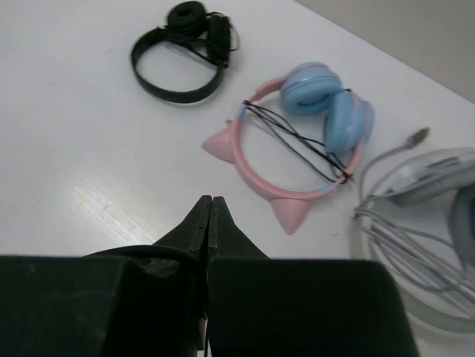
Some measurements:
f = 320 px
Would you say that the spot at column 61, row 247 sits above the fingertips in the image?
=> No
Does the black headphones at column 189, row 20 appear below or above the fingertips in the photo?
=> Above
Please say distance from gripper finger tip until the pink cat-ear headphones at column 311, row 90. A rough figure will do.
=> 324 millimetres
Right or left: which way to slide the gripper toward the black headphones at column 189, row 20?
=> Left
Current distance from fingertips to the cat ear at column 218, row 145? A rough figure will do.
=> 290 millimetres
